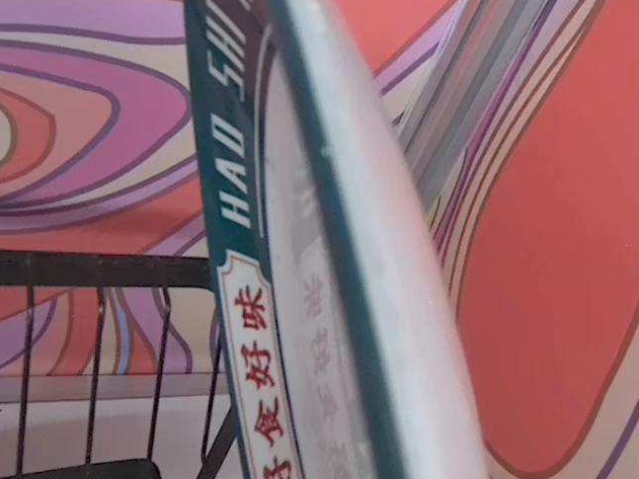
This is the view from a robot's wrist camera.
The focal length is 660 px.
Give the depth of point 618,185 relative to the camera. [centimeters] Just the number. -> 31.4
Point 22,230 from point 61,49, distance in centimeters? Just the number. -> 12.3
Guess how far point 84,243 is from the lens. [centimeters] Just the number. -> 49.6
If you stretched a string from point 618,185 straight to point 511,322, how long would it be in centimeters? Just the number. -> 10.8
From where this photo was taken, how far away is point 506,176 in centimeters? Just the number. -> 40.6
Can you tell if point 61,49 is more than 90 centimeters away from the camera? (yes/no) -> no
